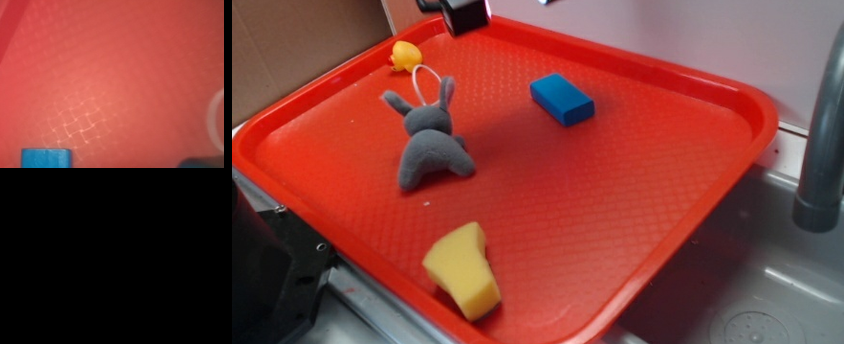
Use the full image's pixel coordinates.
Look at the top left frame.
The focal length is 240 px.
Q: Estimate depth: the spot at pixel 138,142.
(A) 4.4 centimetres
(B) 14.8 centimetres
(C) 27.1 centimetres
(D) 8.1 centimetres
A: (B) 14.8 centimetres
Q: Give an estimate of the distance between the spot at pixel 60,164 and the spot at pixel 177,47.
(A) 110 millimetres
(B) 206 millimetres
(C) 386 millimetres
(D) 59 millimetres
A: (A) 110 millimetres
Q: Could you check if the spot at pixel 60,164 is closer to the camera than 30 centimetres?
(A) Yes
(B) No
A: (A) Yes
